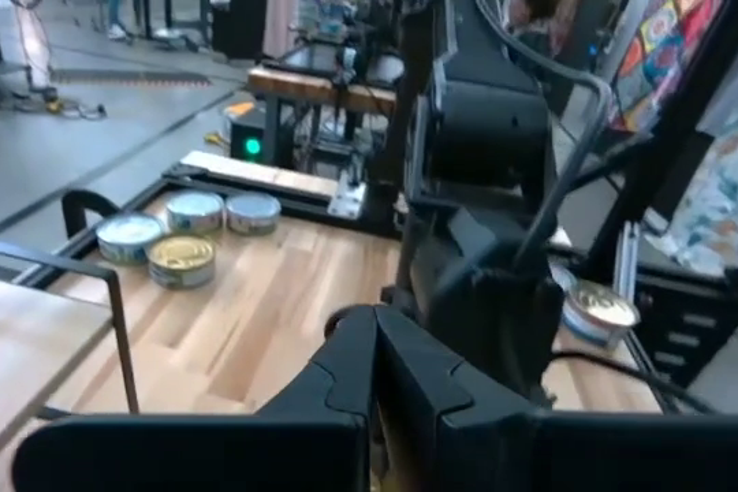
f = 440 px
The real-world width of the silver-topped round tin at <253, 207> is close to 7.9 centimeters.
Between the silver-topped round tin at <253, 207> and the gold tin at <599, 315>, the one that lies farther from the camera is the silver-topped round tin.
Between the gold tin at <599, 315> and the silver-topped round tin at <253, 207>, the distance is 50.9 centimeters.
